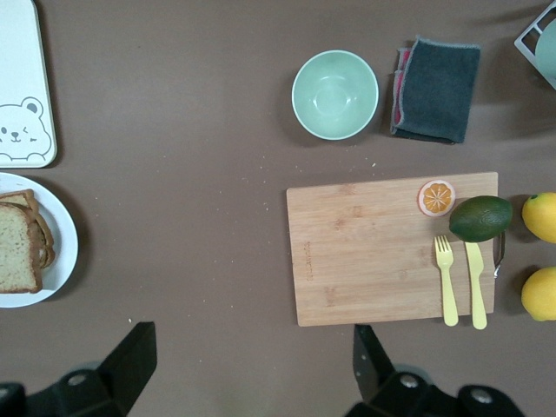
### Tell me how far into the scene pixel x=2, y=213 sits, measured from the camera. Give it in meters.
It's 0.524 m away.

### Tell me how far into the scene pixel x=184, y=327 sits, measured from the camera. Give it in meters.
It's 0.602 m away.

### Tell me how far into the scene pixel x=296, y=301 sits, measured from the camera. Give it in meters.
It's 0.567 m away.

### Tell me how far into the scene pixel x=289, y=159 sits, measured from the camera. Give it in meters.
It's 0.538 m away.

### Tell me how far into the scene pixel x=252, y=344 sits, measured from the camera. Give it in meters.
It's 0.602 m away.

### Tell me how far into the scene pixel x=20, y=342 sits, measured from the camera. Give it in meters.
It's 0.620 m away.

